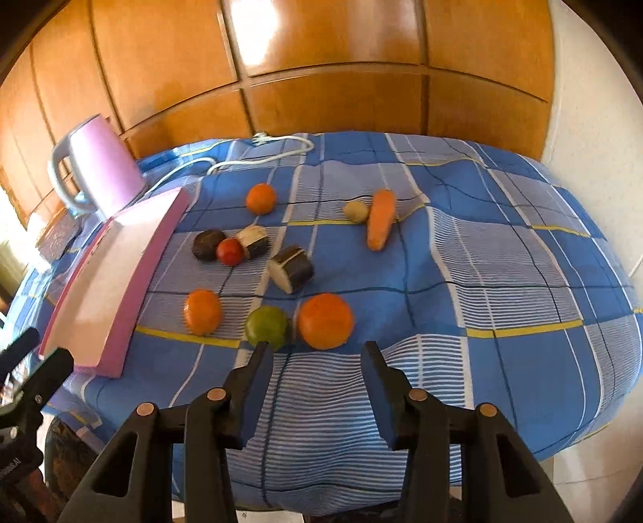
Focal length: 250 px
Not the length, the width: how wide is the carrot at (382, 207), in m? 0.025 m.
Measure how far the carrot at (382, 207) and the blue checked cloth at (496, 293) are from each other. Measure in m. 0.144 m.
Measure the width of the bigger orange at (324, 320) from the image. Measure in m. 0.037 m.
